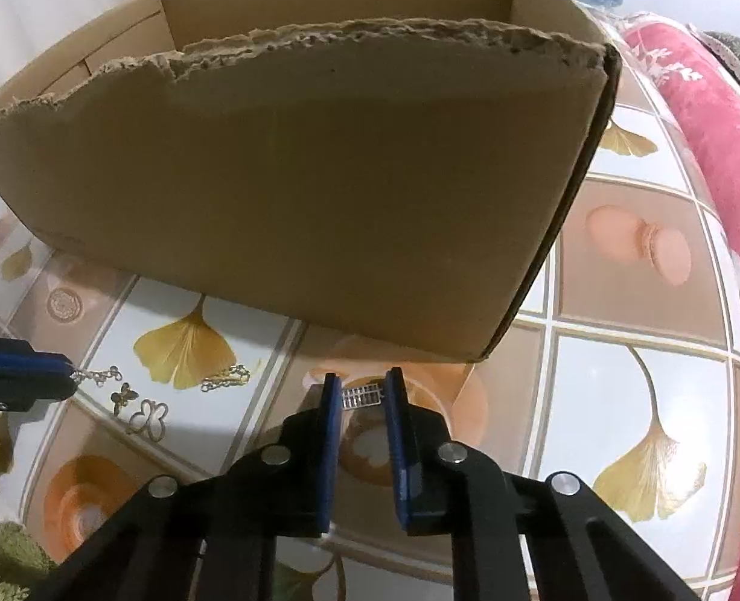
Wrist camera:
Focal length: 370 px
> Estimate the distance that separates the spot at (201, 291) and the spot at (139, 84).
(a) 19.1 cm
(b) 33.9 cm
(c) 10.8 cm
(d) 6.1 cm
(c)
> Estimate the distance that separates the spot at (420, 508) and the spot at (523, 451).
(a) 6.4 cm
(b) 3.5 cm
(a)
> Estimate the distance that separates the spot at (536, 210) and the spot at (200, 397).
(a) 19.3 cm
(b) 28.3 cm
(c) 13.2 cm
(c)
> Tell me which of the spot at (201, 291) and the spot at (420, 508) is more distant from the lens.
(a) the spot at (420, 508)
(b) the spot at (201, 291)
(b)
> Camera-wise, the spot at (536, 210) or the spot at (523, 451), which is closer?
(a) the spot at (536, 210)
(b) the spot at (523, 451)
(a)
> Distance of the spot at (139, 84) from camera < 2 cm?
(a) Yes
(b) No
(b)
